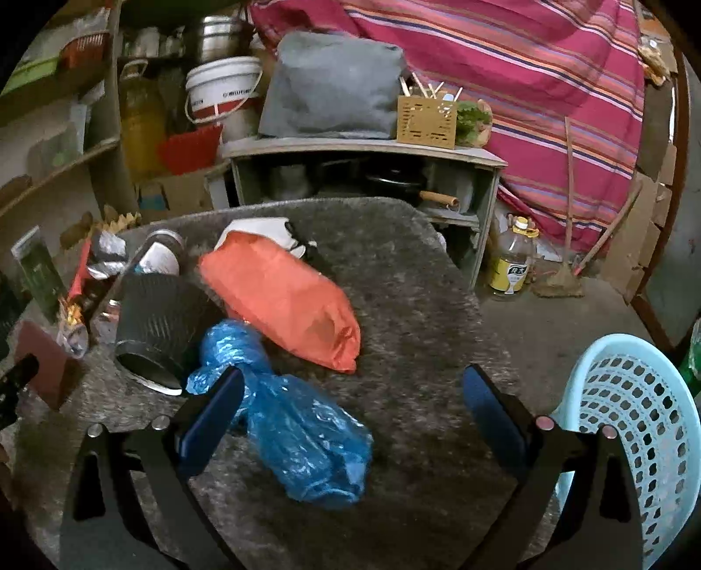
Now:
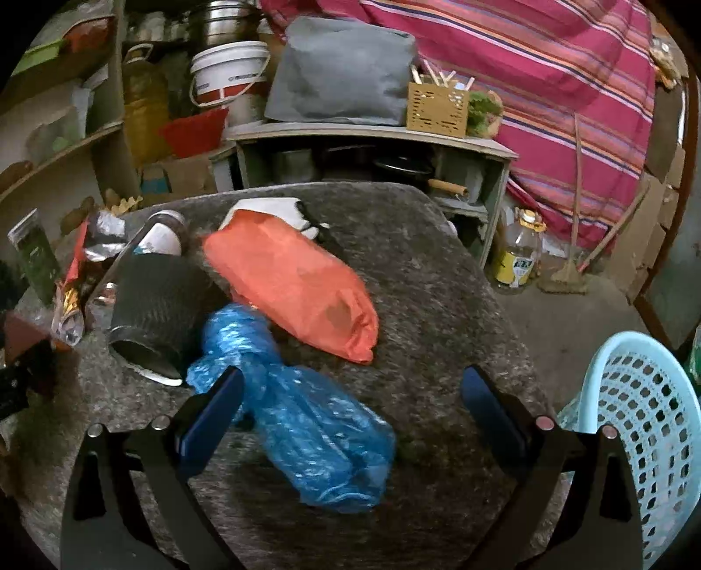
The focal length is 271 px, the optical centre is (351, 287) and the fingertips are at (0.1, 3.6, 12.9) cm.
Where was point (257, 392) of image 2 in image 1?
[249, 398]
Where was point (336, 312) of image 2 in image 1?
[321, 326]
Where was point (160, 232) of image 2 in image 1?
[159, 252]
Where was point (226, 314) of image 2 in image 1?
[222, 329]
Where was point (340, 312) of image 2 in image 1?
[325, 326]
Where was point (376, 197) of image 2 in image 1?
[364, 213]
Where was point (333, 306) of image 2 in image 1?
[319, 320]
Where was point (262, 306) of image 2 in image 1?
[254, 321]
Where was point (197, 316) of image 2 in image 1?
[195, 331]
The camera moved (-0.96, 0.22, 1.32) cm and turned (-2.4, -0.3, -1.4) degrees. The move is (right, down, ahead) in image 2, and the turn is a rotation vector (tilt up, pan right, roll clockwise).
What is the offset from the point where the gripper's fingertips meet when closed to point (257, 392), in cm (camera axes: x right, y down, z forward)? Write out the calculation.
Same point in image 1: (249, 398)
Lens distortion: too large to triangulate
Estimated depth ≈ 11.1 cm
Right of the camera ≈ -4.3 cm
Down from the camera ≈ 4.7 cm
From the fingertips = (right, down, depth) − fingertips = (-4.3, 4.7, 11.1) − (0.1, 3.6, 12.9) = (-4.4, 1.1, -1.8) cm
If I closed now, would that point be between the fingertips? maybe
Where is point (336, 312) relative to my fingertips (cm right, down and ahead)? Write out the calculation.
Same point in image 1: (321, 326)
Lens distortion: small
Corrected for the turn = (321, 326) rotated by (2.4, 0.3, 1.4) degrees = (322, 314)
Parallax in x = 322 − 336 = -14 px
Pixels from centre = 322 − 351 = -29 px
Depth = (focal length × move right − pixels from centre × move ahead) / parallax = (271 × (-0.96) − (-29) × 1.32) / (-14) = (-260.16 − (-38.28)) / (-14) = -221.88 / (-14) = 15.8 cm
Right of the camera = (x − centre x) × depth / focal length = (336 − 351) × 15.8 / 271 = -0.9 cm
Down from the camera = (y − centre y) × depth / focal length = (312 − 287) × 15.8 / 271 = 1.5 cm
From the fingertips = (right, down, depth) − fingertips = (-0.9, 1.5, 15.8) − (0.1, 3.6, 12.9) = (-1.0, -2.1, 2.9) cm
If I closed now, would that point be between the fingertips? no
